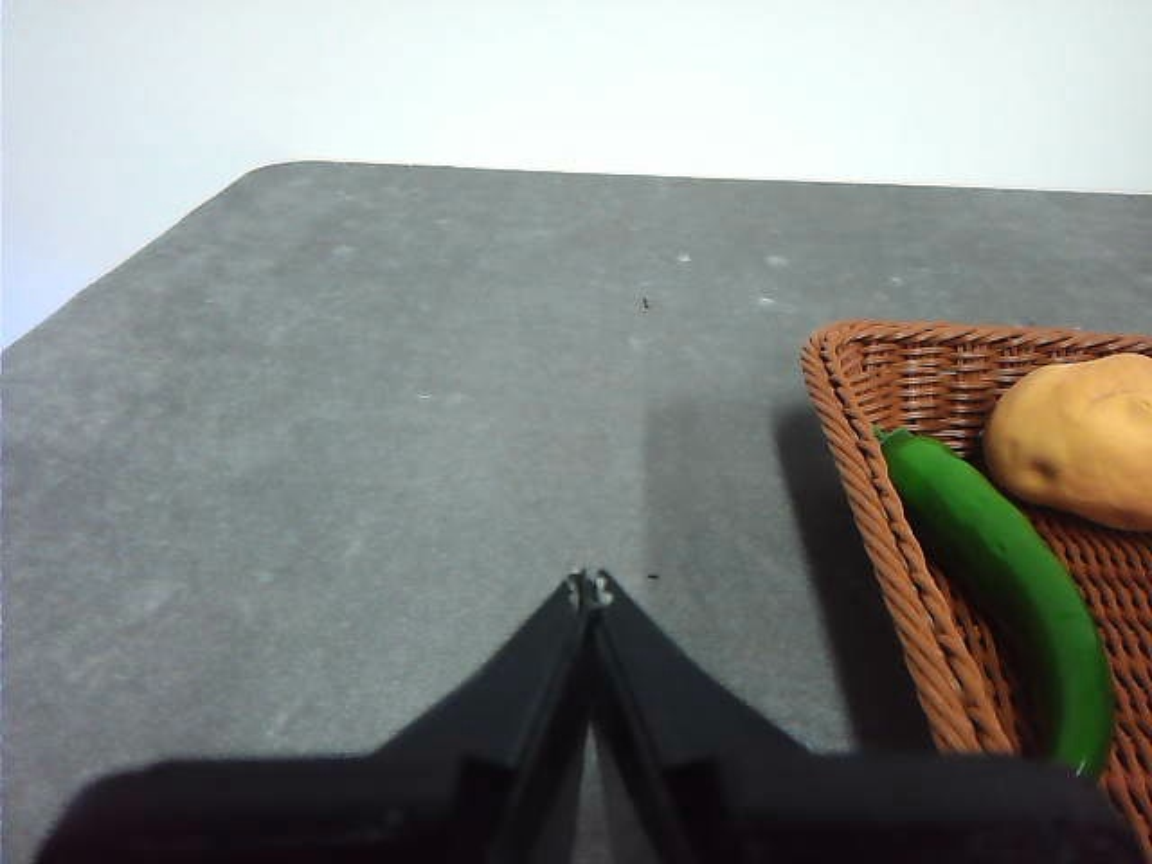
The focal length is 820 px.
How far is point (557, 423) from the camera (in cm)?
39.5
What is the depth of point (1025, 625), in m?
0.248
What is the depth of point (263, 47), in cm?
68.8
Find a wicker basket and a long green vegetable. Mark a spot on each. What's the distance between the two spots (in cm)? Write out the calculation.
Wicker basket: pixel (866, 450), depth: about 27.1 cm
Long green vegetable: pixel (999, 578), depth: about 26.1 cm
Gap in the image plane: about 5.6 cm
Depth gap = 27.1 - 26.1 = 1.0 cm
Distance = sqrt(gap in the image plane^2 + depth gap^2) = sqrt(5.6^2 + 1.0^2) = 5.7 cm
